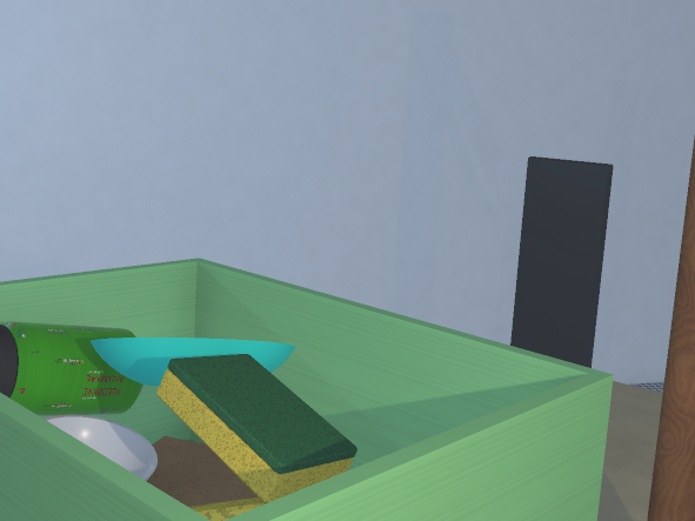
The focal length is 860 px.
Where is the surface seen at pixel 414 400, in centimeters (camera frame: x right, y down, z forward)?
(4.7, 9.8, 60.8)

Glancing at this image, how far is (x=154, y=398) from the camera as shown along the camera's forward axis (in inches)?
29.78

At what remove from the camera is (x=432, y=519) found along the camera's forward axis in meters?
0.396

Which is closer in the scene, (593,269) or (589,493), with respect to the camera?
(589,493)

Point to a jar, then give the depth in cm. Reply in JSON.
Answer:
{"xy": [49, 367], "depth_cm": 57.7}

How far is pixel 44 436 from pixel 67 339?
23.2cm

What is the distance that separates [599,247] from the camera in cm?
237.2

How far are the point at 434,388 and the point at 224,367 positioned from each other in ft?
0.541

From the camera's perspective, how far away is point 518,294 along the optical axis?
2538 millimetres

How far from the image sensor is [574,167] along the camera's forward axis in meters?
2.386

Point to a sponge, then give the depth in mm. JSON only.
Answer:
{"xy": [254, 423], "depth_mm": 452}

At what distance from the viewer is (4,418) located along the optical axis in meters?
0.398

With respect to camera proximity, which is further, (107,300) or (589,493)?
(107,300)

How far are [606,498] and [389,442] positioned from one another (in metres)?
0.230

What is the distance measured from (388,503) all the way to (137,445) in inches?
11.68

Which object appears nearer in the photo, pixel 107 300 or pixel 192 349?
pixel 192 349

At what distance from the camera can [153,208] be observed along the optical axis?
108.26 inches

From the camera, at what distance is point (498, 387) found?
1.832 ft

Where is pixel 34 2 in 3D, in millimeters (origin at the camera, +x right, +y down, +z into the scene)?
(-926, -762, 2505)
